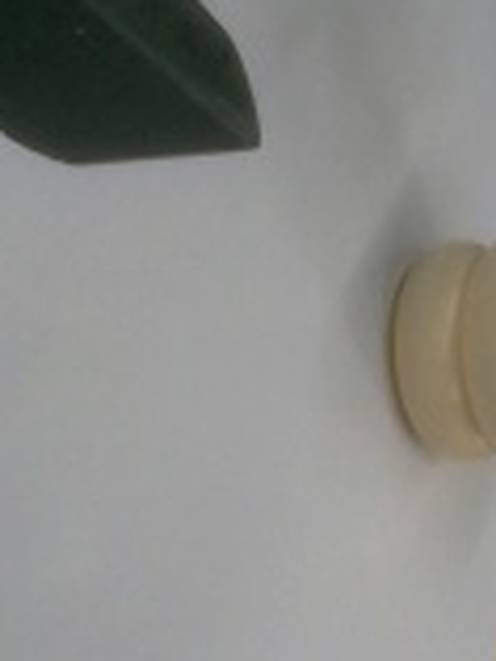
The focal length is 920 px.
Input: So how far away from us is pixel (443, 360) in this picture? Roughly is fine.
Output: 39 cm.
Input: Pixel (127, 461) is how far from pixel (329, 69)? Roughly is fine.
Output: 19 cm.
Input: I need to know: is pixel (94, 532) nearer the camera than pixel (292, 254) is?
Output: Yes.
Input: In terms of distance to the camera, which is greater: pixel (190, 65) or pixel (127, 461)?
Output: Pixel (127, 461).
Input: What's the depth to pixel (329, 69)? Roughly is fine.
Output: 38 cm.
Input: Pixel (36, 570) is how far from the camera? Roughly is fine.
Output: 24 cm.
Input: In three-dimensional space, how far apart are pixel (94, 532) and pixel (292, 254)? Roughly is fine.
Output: 14 cm.
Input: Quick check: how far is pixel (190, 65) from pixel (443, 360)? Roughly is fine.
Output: 32 cm.
